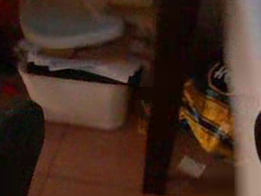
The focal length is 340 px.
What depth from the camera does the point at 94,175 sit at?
34.22 inches

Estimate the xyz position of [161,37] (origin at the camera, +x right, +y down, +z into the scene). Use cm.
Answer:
(4.8, -9.2, 52.6)

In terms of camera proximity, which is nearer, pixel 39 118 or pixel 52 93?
pixel 39 118

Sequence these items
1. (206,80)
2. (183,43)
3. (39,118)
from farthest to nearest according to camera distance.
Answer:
(206,80) > (183,43) > (39,118)

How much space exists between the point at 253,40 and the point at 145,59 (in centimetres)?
68.6

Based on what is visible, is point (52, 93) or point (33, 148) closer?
point (33, 148)

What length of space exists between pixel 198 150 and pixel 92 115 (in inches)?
12.14

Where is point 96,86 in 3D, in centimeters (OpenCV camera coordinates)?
(-8.8, -2.7, 87.5)

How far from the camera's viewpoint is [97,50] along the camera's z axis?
873mm

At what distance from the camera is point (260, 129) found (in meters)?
0.10

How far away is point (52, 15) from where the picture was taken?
86.0 cm

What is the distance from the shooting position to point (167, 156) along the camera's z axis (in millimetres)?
758

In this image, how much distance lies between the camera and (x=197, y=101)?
82.2cm

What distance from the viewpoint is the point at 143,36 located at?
34.23 inches

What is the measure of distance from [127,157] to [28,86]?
0.32m

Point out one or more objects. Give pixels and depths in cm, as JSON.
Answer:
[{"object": "white bin", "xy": [80, 70], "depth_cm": 86.7}]

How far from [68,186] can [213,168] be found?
37.9 cm

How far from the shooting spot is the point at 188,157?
2.966 ft
